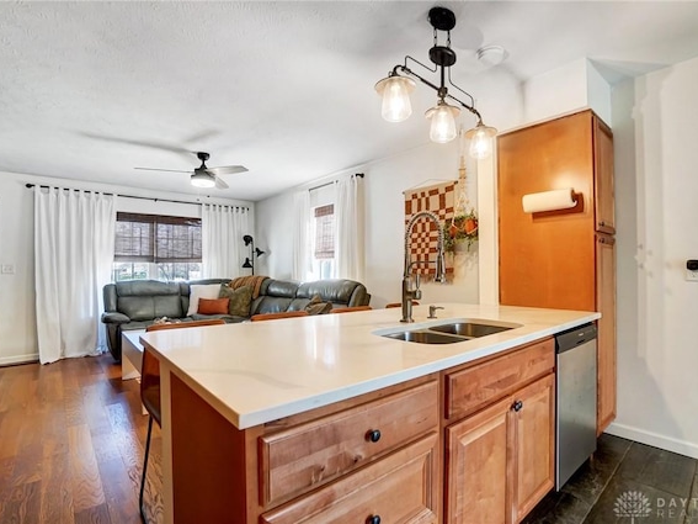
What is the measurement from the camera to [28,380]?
12.5 feet

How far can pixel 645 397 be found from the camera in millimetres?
2238

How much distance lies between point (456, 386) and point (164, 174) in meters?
4.62

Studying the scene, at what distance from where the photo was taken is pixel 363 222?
169 inches

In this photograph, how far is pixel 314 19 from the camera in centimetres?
174

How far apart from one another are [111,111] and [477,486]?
3336 millimetres

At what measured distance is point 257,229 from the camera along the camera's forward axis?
6.49m

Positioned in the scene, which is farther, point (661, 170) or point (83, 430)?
point (83, 430)

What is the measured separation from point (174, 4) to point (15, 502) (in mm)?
2510

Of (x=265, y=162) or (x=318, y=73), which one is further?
(x=265, y=162)

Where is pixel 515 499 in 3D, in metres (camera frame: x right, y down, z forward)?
(0.66, 0.94, 1.39)

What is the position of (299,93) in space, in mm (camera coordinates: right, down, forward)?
(-340, -1171, 2479)

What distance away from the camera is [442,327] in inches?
71.2

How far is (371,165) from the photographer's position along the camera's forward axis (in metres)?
4.18

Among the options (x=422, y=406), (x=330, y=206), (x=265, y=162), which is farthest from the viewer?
(x=330, y=206)

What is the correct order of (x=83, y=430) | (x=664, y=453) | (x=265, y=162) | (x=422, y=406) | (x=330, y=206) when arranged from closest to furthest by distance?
(x=422, y=406), (x=664, y=453), (x=83, y=430), (x=265, y=162), (x=330, y=206)

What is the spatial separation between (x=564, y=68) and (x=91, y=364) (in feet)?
18.3

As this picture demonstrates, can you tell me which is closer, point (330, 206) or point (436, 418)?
point (436, 418)

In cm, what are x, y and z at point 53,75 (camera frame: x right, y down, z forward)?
(-183, -116, 225)

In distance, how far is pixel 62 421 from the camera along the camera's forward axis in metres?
2.75

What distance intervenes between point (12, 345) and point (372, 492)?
18.4 feet

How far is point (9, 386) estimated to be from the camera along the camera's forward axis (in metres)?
3.59

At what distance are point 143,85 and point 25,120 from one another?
1.36 meters
